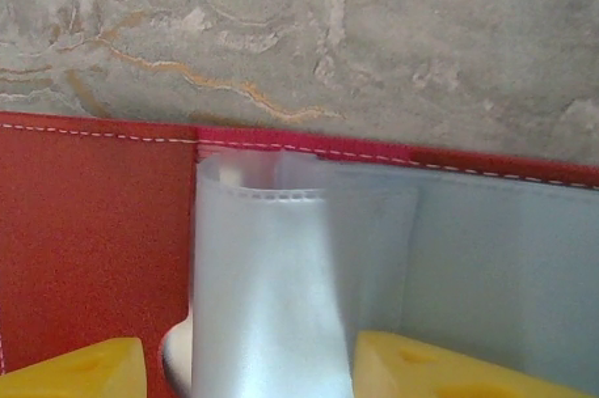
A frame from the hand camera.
distance left right from fingers to the wallet at pixel (535, 263)?
4.5 centimetres right.
Up or down, and how much, to bring the fingers in line with the wallet at pixel (535, 263) in the wrist camera picture?
2.3 centimetres up.
